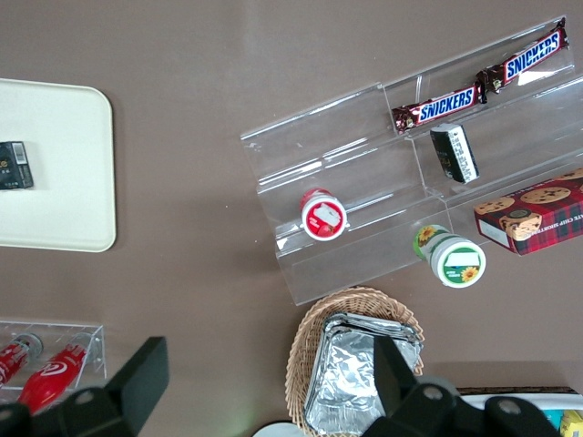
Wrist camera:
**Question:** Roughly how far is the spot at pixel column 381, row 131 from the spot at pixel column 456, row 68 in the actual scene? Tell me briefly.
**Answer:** Estimated: 13.9cm.

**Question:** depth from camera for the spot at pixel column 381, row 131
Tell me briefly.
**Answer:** Depth: 55.2cm.

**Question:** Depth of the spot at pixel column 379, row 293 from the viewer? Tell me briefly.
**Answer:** It's about 59.2cm away.

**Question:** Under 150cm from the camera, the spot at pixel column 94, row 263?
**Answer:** yes

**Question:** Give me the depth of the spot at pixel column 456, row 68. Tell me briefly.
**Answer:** The spot at pixel column 456, row 68 sits about 53.6cm away.

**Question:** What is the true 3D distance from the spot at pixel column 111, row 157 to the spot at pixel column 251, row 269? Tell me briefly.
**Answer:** Somewhere around 28.1cm.

